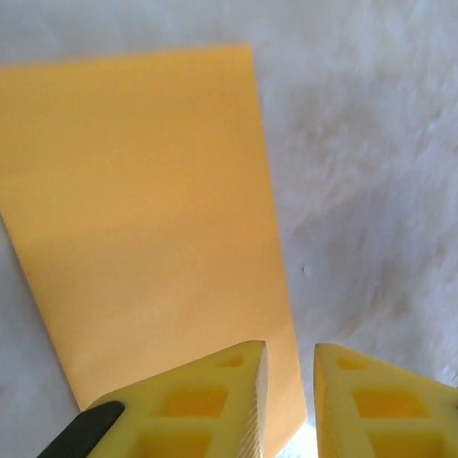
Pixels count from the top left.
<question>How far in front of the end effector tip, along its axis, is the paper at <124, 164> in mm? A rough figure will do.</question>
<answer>53</answer>
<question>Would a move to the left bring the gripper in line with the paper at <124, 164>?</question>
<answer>yes</answer>
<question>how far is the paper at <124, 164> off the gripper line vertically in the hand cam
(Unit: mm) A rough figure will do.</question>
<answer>up by 30</answer>
